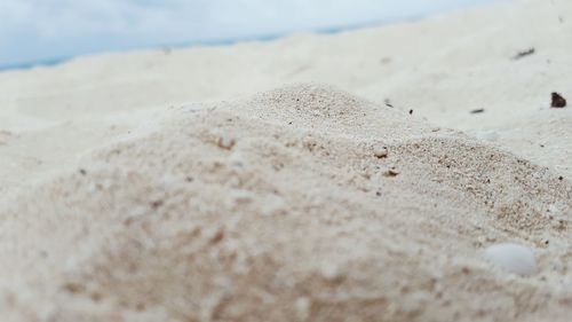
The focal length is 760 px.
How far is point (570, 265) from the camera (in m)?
0.274
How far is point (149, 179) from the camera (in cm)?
25.0
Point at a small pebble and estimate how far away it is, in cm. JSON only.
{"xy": [511, 258], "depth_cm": 26.0}
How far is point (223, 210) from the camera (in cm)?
24.2
